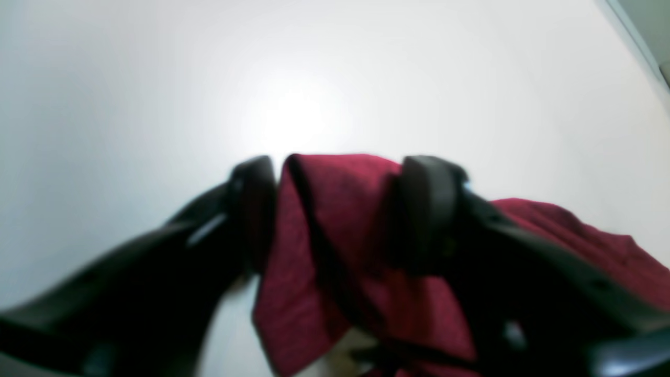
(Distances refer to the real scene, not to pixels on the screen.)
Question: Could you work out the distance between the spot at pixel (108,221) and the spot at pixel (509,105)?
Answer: 9.7 in

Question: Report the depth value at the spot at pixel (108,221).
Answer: 3.7 in

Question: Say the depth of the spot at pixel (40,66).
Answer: 3.7 in

